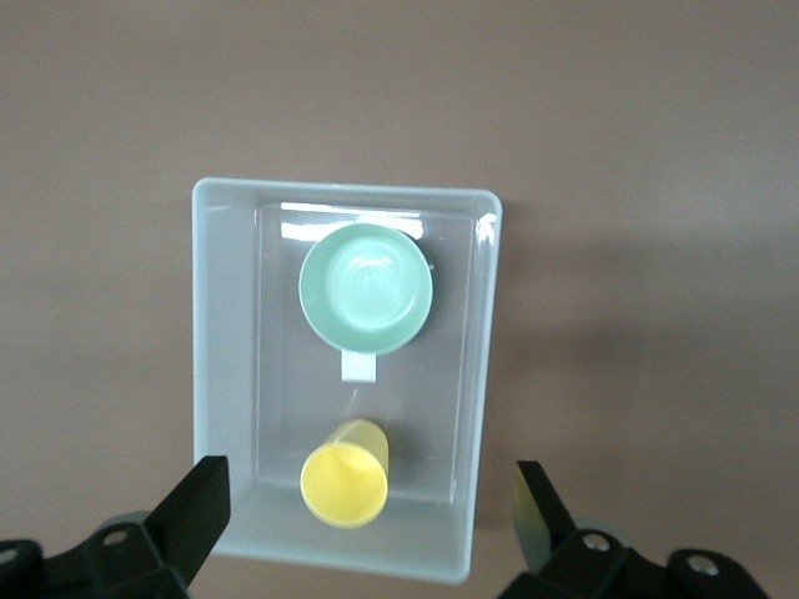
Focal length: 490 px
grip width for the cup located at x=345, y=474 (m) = 0.08
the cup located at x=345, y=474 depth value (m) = 0.46
